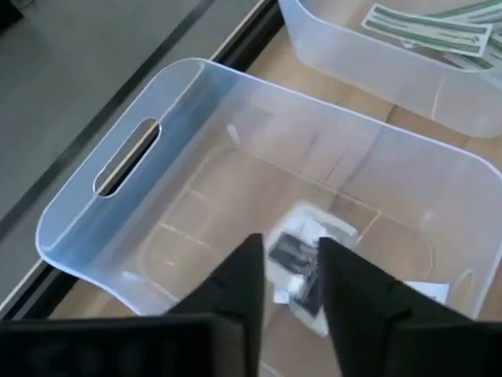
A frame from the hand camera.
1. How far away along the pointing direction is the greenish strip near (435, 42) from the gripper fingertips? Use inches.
about 7.2 inches
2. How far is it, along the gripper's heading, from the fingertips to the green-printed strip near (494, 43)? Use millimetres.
about 177 millimetres
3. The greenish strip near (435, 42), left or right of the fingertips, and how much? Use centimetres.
12.0 centimetres right
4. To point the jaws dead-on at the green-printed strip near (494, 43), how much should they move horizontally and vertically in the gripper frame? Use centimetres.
16.2 centimetres right / 7.4 centimetres up
